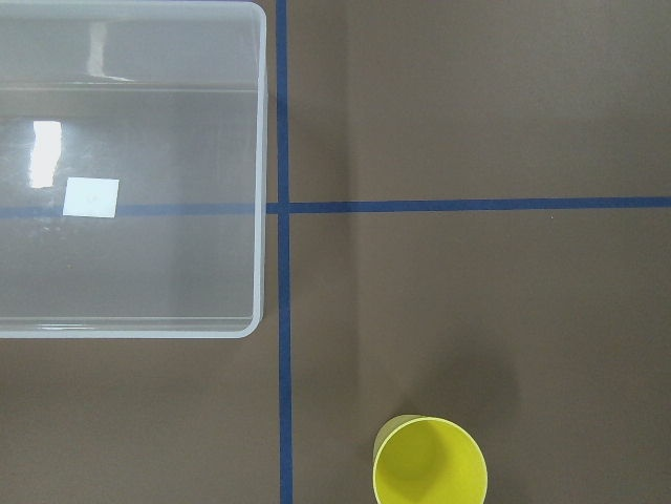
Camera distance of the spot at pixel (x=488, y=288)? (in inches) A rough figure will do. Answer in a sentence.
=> The spot at pixel (x=488, y=288) appears at a camera distance of 17 inches.
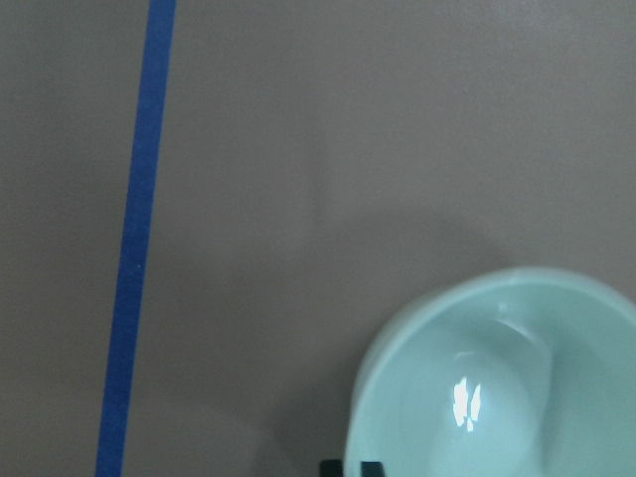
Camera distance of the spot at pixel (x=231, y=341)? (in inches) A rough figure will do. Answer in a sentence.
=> The spot at pixel (x=231, y=341) appears at a camera distance of 7 inches.
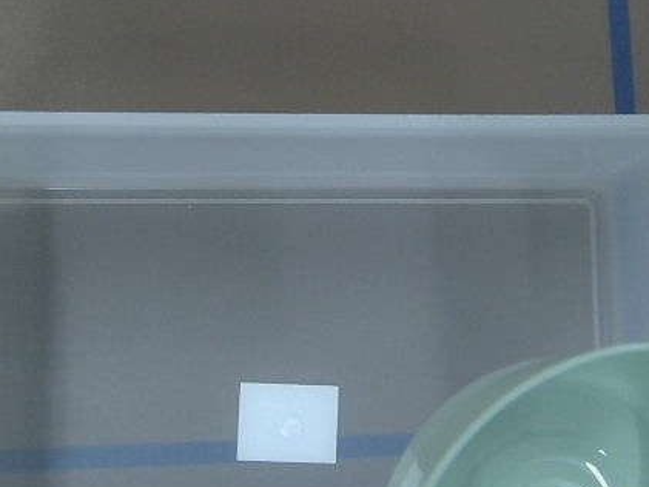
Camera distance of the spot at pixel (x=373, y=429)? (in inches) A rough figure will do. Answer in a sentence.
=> The spot at pixel (x=373, y=429) appears at a camera distance of 13 inches.
